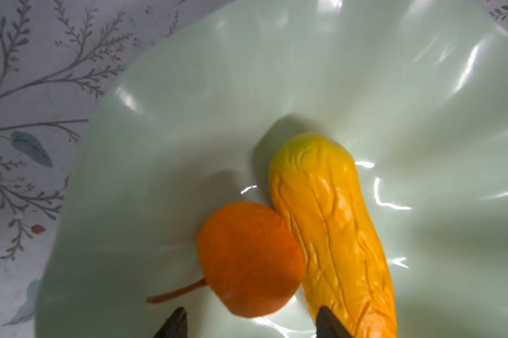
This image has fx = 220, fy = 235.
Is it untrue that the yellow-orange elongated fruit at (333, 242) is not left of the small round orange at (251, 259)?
no
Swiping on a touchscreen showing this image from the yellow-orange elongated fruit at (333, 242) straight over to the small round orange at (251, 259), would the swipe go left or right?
left
